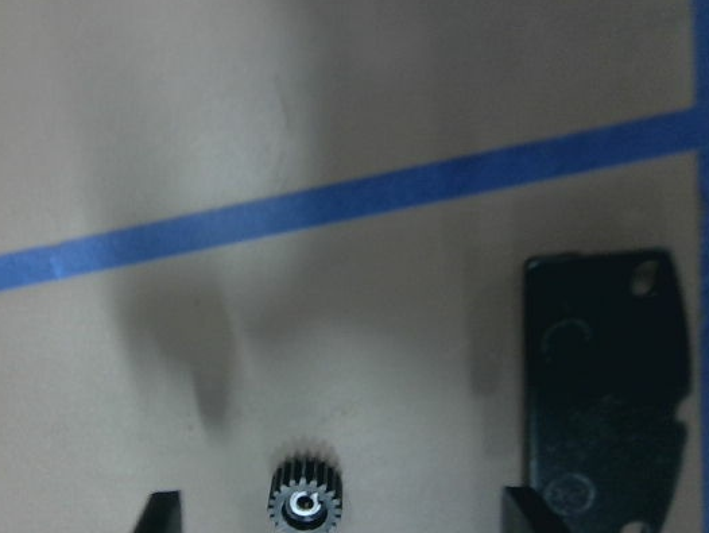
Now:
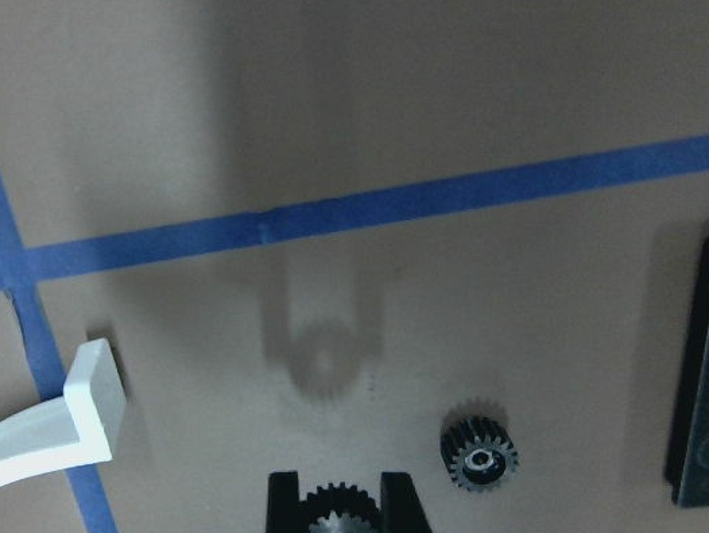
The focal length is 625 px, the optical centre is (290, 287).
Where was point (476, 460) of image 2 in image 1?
[302, 505]
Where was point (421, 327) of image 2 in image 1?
[232, 361]
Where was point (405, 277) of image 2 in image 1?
[206, 309]
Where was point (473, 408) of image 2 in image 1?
[300, 447]
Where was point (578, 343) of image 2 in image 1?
[403, 376]
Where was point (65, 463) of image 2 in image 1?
out of view
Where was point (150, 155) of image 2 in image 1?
out of view
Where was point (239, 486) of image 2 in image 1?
[74, 527]
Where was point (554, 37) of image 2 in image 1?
[319, 54]
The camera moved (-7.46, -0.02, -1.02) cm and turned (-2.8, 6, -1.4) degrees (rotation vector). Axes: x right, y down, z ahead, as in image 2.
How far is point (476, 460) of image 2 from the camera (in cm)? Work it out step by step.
Match in image 1: (302, 505)
Lens distortion: small
Without the rotation = (302, 505) rotated by (2.8, -6, 1.4) degrees = (232, 471)
Parallax in x = 232 - 476 = -244 px
Pixels from centre = 232 - 290 = -58 px
Depth = (focal length * move right - pixels from centre * move ahead) / parallax = (625 * (-7.46) - (-58) * (-1.02)) / (-244) = (-4662.5 - 59.16) / (-244) = -4721.66 / (-244) = 19.4 cm
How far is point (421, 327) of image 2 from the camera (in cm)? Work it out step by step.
Match in image 1: (232, 361)
Lens distortion: small
Without the rotation = (232, 361) rotated by (2.8, -6, 1.4) degrees = (164, 329)
Parallax in x = 164 - 421 = -257 px
Pixels from centre = 164 - 290 = -126 px
Depth = (focal length * move right - pixels from centre * move ahead) / parallax = (625 * (-7.46) - (-126) * (-1.02)) / (-257) = (-4662.5 - 128.52) / (-257) = -4791.02 / (-257) = 18.6 cm
